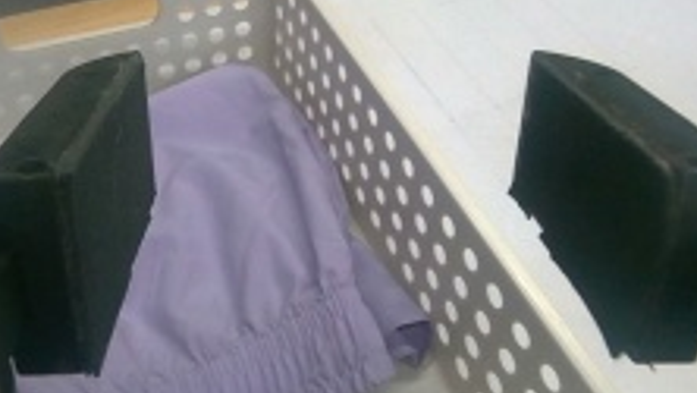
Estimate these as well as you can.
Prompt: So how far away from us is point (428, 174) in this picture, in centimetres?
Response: 24.5 centimetres

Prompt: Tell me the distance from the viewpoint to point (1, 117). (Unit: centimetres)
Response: 33.3 centimetres

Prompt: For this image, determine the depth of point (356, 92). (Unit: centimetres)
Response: 28.5 centimetres

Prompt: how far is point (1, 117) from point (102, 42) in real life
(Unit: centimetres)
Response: 6.4 centimetres

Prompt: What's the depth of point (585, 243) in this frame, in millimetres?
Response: 96 millimetres

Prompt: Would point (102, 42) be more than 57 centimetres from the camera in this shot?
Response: No

